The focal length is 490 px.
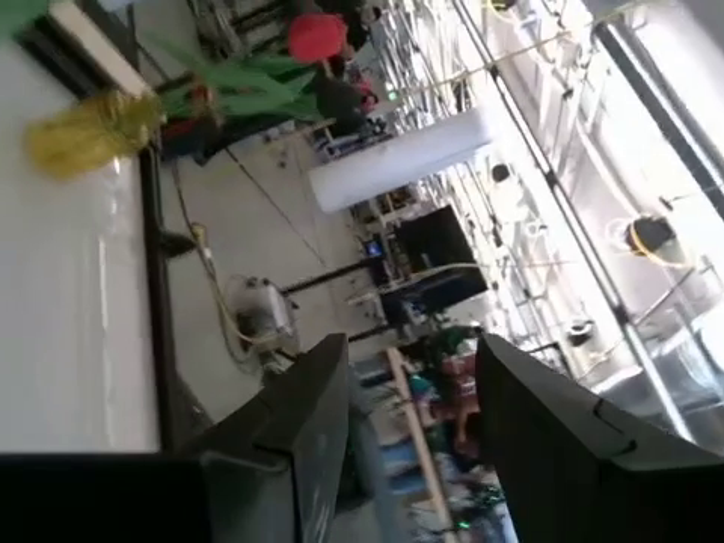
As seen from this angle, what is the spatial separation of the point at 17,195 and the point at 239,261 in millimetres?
3015

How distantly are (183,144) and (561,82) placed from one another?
9.831 feet

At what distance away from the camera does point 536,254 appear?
474.3 cm

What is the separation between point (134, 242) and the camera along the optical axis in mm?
617

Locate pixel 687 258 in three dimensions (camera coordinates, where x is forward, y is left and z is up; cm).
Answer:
(333.6, -226.4, 9.0)

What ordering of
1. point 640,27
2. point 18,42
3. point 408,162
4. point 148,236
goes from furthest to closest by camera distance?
1. point 408,162
2. point 640,27
3. point 148,236
4. point 18,42

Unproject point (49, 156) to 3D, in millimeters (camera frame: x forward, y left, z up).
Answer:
(486, 312, 115)

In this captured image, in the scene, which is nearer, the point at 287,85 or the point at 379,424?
the point at 287,85

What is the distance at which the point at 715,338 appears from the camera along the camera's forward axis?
10.230ft

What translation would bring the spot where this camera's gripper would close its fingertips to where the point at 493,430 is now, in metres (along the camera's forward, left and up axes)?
(-0.018, -0.013, -0.011)

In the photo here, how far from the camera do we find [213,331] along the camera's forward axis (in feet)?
8.74

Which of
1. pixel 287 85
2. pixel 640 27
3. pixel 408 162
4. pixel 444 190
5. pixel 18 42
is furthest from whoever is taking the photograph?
pixel 444 190

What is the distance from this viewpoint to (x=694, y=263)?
3.24 m

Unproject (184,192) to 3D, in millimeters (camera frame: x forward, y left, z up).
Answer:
(2964, 1073, 480)

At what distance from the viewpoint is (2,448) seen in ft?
1.14

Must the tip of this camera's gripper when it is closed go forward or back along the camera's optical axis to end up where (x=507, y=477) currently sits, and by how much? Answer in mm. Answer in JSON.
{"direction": "back", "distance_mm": 23}

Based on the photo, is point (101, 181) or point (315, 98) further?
point (101, 181)

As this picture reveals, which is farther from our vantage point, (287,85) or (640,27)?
(640,27)

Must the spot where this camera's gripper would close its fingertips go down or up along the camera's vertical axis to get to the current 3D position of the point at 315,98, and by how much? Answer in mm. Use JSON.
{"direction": "up", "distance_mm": 182}

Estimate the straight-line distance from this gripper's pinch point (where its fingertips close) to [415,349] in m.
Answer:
3.23

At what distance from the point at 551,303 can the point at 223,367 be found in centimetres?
335.3

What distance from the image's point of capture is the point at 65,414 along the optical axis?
41.3 centimetres

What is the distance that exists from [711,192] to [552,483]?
11.093 ft

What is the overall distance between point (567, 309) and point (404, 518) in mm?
2775

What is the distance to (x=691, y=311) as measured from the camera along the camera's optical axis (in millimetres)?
3386

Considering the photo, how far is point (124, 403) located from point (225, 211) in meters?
3.17

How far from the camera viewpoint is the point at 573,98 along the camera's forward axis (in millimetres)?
3868
